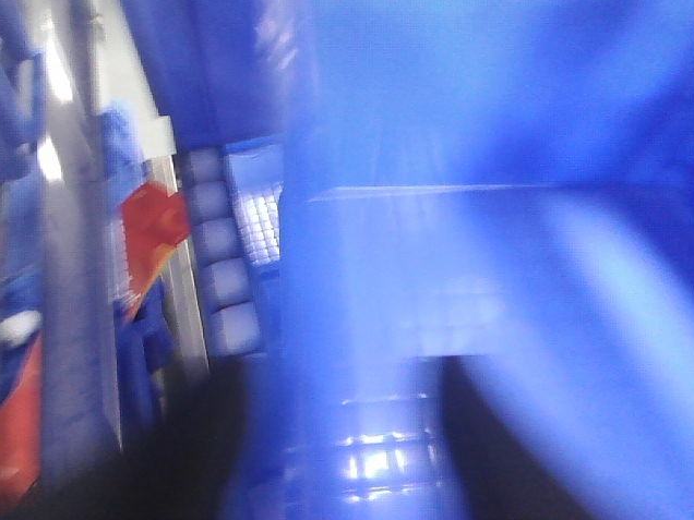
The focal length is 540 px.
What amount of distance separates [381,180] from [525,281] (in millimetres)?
119

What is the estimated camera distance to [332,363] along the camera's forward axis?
12.36 inches

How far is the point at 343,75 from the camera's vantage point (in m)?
0.306

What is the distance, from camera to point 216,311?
39.3cm

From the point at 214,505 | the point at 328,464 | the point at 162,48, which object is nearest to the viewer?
the point at 214,505

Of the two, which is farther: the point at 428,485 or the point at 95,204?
the point at 95,204

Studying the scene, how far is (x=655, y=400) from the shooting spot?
313mm

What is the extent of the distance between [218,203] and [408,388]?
0.230m

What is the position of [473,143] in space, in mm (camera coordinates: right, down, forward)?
(85, -79, 364)

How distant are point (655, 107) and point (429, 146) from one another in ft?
0.497

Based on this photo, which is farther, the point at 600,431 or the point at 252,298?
the point at 252,298

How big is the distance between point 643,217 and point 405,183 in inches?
6.88

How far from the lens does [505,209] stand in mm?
386

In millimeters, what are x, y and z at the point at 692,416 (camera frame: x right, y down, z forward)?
(175, 80, 282)

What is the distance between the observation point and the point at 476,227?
376mm

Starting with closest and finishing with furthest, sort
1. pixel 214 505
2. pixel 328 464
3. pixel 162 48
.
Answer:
pixel 214 505, pixel 328 464, pixel 162 48

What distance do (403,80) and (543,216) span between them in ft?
0.497

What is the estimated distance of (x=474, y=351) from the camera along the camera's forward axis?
0.324 meters

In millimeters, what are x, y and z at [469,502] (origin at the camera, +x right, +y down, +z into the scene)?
(20, 39, 90)

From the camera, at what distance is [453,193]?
390 millimetres

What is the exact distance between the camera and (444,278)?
0.348 metres

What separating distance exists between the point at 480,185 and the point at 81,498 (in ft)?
1.166

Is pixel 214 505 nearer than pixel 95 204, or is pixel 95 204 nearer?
pixel 214 505
